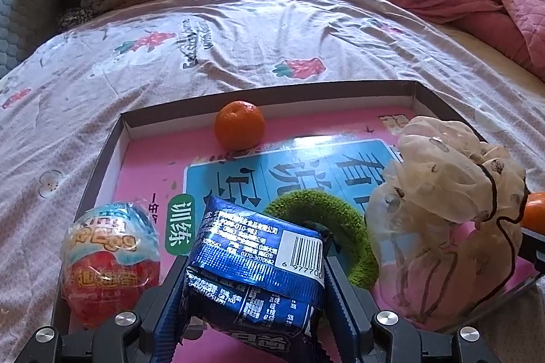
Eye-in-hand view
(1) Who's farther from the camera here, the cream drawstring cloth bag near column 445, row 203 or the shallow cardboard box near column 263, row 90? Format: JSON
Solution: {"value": "shallow cardboard box"}
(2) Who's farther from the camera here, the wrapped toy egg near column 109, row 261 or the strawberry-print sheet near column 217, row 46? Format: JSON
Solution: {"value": "strawberry-print sheet"}
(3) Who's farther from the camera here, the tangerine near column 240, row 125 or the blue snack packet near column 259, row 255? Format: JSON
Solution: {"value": "tangerine"}
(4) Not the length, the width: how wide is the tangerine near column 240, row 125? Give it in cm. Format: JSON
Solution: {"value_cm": 4.1}
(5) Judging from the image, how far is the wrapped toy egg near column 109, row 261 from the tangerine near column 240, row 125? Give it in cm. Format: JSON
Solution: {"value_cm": 14.1}
